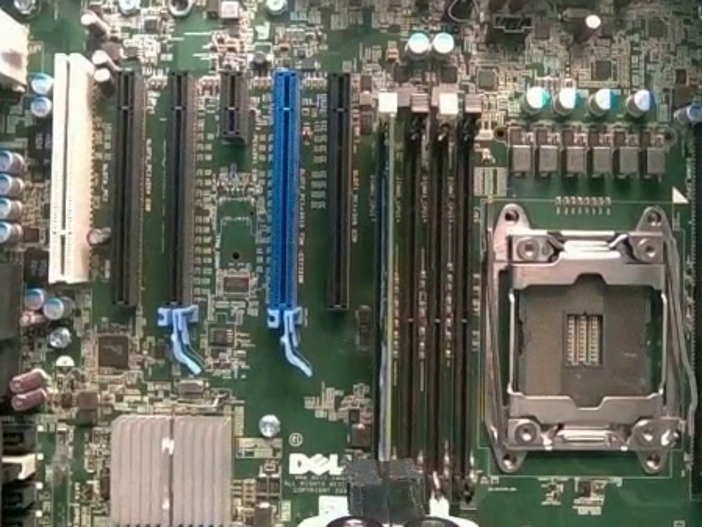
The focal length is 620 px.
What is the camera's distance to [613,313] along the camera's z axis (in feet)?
0.782

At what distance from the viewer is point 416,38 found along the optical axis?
0.233 m

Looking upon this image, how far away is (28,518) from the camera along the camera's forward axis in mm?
239

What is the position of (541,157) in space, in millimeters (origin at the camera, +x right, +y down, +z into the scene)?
(73, -41, 234)

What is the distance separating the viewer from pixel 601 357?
23.9cm

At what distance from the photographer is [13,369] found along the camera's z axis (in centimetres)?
23.8

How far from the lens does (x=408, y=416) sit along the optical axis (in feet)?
0.787

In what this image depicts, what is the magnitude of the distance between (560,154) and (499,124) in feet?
0.086

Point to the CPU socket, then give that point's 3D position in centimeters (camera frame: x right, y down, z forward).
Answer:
(579,335), at (8.9, 2.8, 23.9)

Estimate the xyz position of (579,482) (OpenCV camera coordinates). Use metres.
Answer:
(0.089, 0.085, 0.242)

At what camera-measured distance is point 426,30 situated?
24.0 cm

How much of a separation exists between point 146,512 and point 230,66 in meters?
0.174

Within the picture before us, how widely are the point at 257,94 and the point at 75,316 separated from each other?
113mm

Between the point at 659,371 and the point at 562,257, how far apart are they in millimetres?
59

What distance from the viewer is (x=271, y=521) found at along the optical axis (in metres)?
0.243
